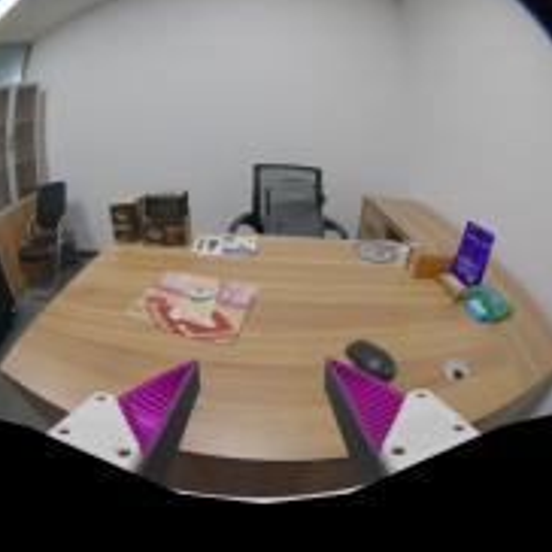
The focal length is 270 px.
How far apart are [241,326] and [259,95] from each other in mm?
1706

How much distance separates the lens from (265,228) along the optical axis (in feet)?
4.854

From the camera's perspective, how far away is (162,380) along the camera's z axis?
0.126 m

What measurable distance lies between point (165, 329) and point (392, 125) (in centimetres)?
203.0

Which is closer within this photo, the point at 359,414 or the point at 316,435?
the point at 359,414

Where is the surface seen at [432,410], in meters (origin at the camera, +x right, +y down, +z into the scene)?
(0.065, 0.056, 0.084)

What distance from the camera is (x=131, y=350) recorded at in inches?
17.11

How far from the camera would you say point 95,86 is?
134.1 cm

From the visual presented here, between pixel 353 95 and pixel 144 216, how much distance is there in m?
1.683

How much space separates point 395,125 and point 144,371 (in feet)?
7.020

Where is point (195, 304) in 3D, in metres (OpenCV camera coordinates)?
(-0.178, 0.065, 0.570)

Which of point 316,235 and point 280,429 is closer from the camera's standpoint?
point 280,429

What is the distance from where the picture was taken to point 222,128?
65.90 inches

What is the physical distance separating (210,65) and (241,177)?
0.919m

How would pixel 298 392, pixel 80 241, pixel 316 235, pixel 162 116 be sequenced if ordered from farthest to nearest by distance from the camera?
pixel 80 241
pixel 162 116
pixel 316 235
pixel 298 392

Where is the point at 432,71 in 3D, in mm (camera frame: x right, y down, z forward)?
(1082, -1345, 1104)

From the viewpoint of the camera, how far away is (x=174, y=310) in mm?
545

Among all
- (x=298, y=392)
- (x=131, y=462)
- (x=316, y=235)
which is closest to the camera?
(x=131, y=462)

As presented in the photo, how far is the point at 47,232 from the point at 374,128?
313.4 centimetres

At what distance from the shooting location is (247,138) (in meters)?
1.719

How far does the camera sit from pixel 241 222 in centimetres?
144.0

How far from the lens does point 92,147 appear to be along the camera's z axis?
163.8 cm

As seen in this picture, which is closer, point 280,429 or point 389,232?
point 280,429
